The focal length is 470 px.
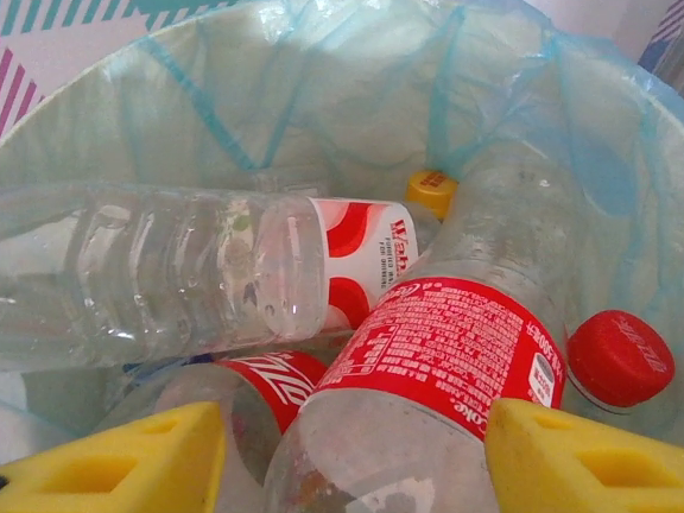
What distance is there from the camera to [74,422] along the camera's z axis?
18.5 cm

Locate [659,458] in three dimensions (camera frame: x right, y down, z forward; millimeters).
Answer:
(45, 29, 66)

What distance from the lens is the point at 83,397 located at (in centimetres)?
19.6

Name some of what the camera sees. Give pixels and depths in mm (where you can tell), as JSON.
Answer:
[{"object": "clear red-labelled cola bottle", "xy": [448, 367]}, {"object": "yellow cap", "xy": [430, 189], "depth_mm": 269}, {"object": "bin", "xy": [329, 70], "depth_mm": 236}, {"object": "ribbed clear bottle", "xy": [151, 272]}, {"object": "red cap", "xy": [620, 358], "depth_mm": 145}]

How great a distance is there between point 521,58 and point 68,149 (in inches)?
7.69

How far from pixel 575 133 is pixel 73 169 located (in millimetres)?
214

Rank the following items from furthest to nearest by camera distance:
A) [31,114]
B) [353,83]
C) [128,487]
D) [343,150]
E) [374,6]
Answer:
[343,150]
[353,83]
[374,6]
[31,114]
[128,487]

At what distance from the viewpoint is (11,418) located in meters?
0.157

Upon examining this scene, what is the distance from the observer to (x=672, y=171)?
154 mm

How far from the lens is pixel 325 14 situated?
0.215 metres

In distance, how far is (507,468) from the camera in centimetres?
8.3

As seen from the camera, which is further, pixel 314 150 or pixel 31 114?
pixel 314 150

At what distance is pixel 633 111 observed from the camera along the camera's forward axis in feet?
0.543

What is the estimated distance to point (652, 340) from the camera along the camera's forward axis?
0.484ft

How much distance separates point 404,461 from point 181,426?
0.047 meters

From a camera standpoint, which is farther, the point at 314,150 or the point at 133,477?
the point at 314,150

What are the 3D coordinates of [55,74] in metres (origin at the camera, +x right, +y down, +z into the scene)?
(-0.196, -0.124, 0.316)
